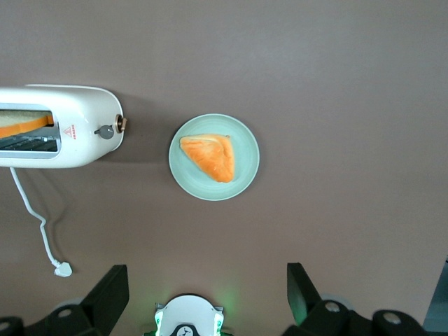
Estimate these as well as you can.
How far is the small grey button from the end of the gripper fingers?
373 millimetres
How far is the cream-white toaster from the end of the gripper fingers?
377 millimetres
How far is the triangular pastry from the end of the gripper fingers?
419 millimetres
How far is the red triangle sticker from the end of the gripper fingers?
385 millimetres
